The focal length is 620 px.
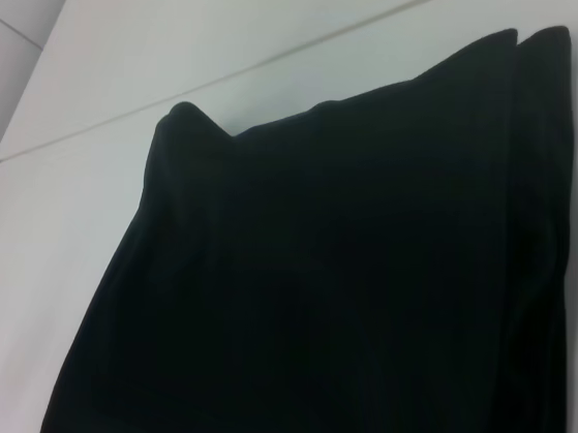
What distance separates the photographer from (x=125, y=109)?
54.9 cm

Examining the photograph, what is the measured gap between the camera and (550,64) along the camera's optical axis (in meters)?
0.265

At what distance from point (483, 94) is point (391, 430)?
0.150 metres

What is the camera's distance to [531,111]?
260 mm

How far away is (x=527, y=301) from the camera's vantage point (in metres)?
0.222

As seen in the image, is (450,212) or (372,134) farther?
(372,134)

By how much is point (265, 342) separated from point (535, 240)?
4.99 inches

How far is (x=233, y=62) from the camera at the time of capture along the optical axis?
459 mm

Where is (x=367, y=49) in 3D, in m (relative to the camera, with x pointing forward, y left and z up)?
(0.359, -0.045, 0.095)

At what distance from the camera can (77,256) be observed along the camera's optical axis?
48.1 cm

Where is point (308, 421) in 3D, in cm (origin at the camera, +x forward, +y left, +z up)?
(25.6, -0.8, -8.4)

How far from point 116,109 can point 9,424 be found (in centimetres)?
27.4

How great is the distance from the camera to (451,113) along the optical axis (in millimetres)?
286

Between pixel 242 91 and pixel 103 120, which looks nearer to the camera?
pixel 242 91

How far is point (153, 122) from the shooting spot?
0.500m

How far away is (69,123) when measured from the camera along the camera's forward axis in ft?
2.043

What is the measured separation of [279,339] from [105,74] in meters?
0.422

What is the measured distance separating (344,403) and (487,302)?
6.9 cm

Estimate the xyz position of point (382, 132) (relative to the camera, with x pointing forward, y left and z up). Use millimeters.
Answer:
(304, -45, 41)

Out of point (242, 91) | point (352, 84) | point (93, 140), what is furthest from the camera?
point (93, 140)

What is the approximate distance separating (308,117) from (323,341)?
5.15 inches

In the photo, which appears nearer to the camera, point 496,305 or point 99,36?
point 496,305

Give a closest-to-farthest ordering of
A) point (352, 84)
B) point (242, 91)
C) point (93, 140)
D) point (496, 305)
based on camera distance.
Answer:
1. point (496, 305)
2. point (352, 84)
3. point (242, 91)
4. point (93, 140)
